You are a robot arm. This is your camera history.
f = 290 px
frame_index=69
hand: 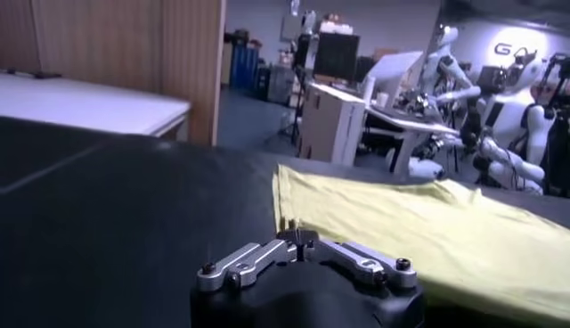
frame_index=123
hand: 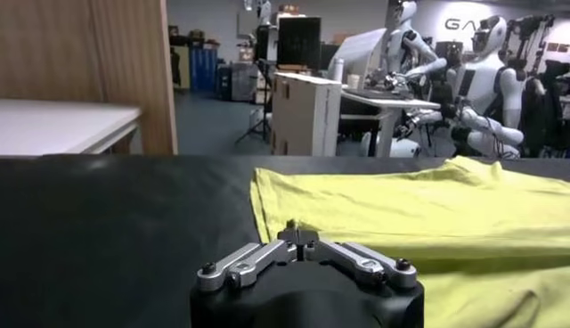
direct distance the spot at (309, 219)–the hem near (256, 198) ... 8.2 cm.
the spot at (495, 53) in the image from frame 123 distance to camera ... 181.8 cm.
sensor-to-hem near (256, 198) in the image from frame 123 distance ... 39.5 cm.
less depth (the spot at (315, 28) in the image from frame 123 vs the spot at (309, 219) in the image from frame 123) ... The spot at (309, 219) in the image from frame 123.
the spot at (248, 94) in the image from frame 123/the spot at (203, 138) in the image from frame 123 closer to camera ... The spot at (203, 138) in the image from frame 123.
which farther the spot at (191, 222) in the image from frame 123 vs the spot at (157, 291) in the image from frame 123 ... The spot at (191, 222) in the image from frame 123.
